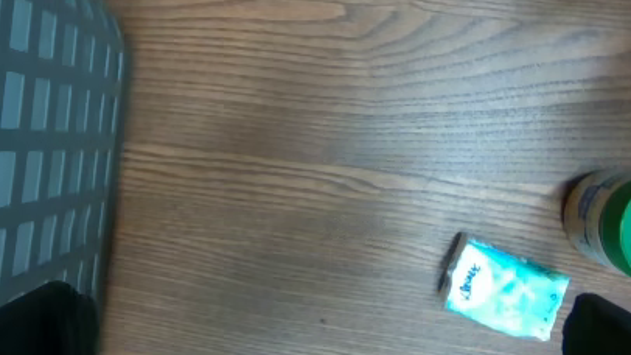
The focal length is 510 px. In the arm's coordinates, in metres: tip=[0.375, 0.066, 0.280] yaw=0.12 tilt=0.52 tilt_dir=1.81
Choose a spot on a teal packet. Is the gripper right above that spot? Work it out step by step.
Teal packet: at (501, 290)
Going straight down, the gripper lands at: (349, 202)
Offset right in the image ≈ 0.104 m
Offset up in the image ≈ -0.057 m
Image right, in the arm's axes = (cos(yaw), sin(yaw)) = (cos(0.12), sin(0.12)) = (0.993, 0.120)
Image up, in the arm's axes = (-sin(yaw), cos(yaw)) = (-0.120, 0.993)
Move = offset right · image right + offset up · image up = 0.104 · (0.993, 0.120) + (-0.057) · (-0.120, 0.993) = (0.110, -0.044) m
Goal = tip + move = (0.375, 0.066) + (0.110, -0.044) = (0.485, 0.022) m
Length of the move = √(0.110² + (-0.044)²) = 0.118 m
Lined up (within 0.02 m)? 0.118 ≥ 0.02, so no
